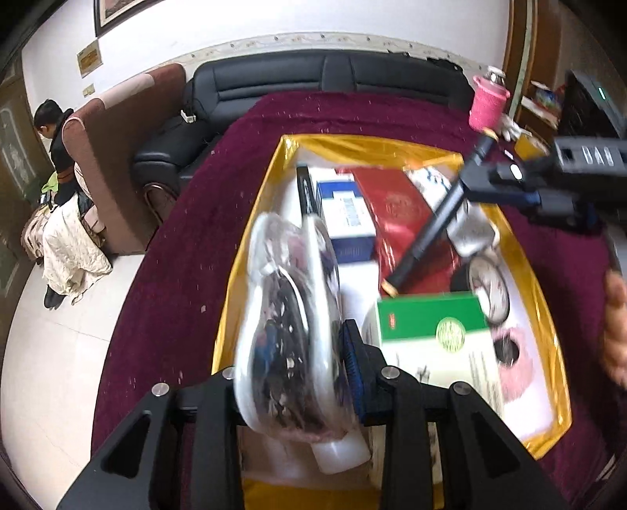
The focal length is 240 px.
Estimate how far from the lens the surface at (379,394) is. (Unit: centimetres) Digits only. 7.0
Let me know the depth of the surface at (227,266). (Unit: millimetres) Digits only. 193
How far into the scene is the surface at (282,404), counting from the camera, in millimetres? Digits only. 74
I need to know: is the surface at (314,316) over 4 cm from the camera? Yes
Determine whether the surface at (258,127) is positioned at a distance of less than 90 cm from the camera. Yes
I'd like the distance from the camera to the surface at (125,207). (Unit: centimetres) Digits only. 94.5
